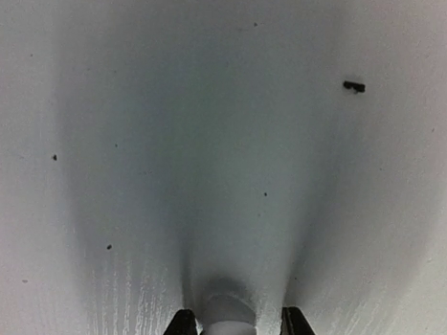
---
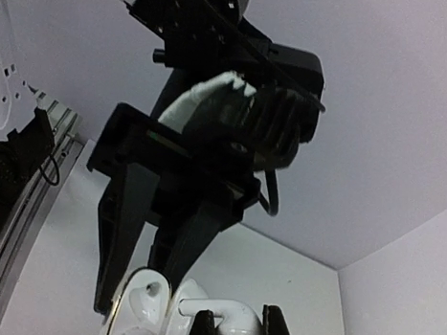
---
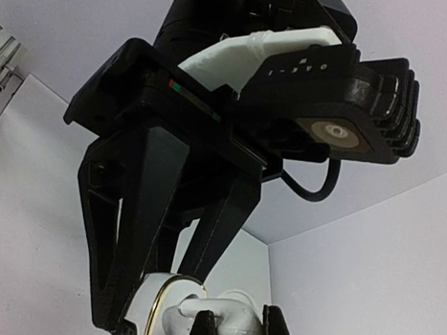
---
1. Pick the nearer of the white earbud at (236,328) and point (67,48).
The white earbud at (236,328) is closest.
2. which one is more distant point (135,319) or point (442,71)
It's point (442,71).
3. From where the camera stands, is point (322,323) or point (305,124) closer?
Point (305,124) is in front.
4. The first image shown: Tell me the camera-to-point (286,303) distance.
The depth is 4 inches.
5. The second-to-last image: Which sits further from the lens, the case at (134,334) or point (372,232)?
Point (372,232), it's more distant.
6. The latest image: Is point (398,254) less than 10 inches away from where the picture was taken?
no
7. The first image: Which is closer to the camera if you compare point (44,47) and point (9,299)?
That would be point (44,47).
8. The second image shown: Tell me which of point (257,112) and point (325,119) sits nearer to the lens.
Closer: point (257,112)
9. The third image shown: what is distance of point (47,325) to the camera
13 inches.
